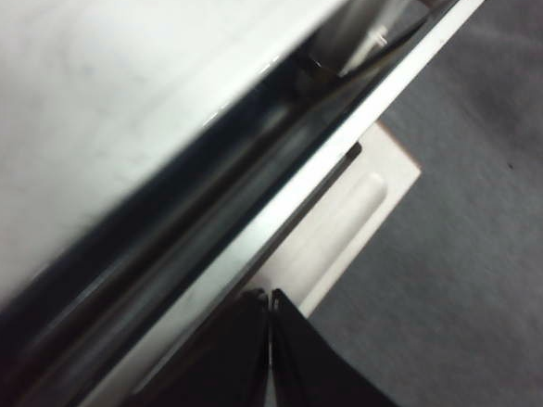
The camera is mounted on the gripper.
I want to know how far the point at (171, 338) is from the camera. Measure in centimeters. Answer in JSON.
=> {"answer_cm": 9.4}
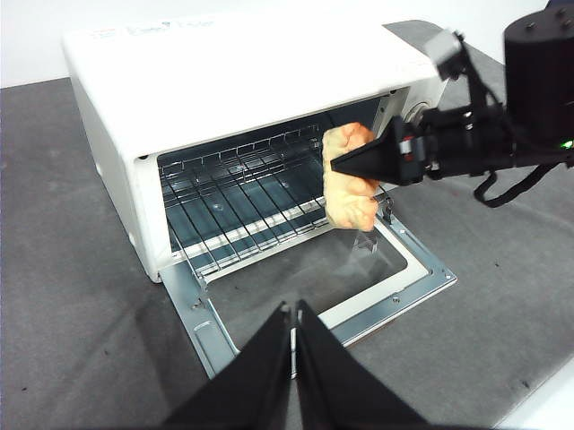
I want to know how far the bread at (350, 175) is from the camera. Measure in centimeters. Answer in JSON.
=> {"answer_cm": 40.4}
